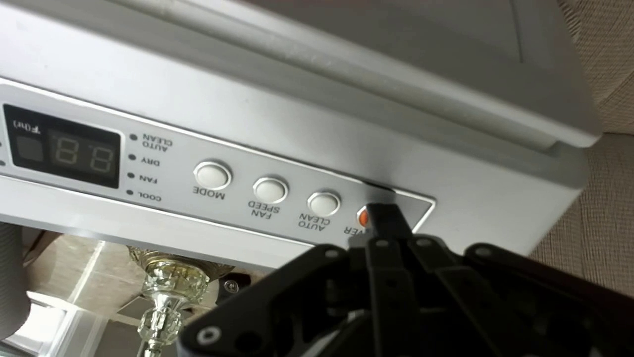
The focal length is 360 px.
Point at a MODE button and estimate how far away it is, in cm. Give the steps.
Position in the image: (212, 176)
Opposite edges: (193, 171), (231, 180)
Span in pixels = √((231 - 193)² + (180 - 171)²) = 39 px
Actual span ≈ 1.6 cm
Distance from the camera = focal length · actual span / span in pixels = 360 · 1.6 / 39 = 14.8 cm
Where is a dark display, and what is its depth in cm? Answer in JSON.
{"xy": [63, 146], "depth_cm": 14.4}
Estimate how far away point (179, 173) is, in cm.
15.4
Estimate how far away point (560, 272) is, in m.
0.110
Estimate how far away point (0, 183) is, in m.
0.154
